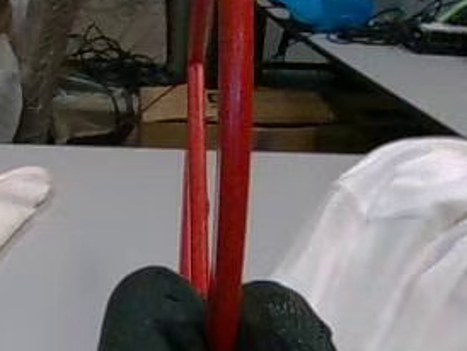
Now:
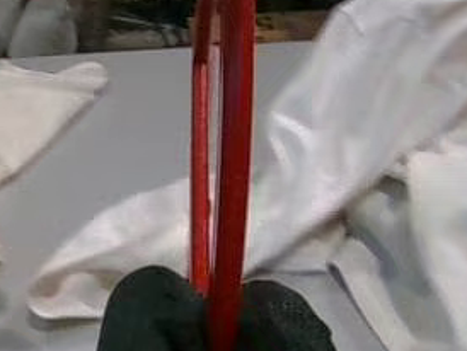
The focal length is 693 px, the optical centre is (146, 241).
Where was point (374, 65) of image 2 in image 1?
[379, 264]
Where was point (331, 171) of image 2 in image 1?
out of view
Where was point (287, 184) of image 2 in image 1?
out of view
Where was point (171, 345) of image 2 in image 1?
on the gripper
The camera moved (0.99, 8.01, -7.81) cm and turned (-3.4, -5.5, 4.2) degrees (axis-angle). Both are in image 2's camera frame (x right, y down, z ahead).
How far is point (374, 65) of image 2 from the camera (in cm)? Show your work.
Match in image 1: (379, 264)
Lens distortion: small
Without the rotation = (379, 264) rotated by (3.4, 5.5, -4.2) degrees = (455, 203)
Shift in y = 203 - 65 = 138 px
Pixels from centre = 203 - 241 = -38 px
Depth = (focal length * move down - pixels from centre * move ahead) / shift = (693 * 8.01 - (-38) * (-7.81)) / 138 = (5550.93 - 296.78) / 138 = 5254.15 / 138 = 38.1 cm
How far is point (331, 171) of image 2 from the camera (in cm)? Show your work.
Match in image 1: out of view, so can't triangulate
Depth by eye ~ 36.5 cm
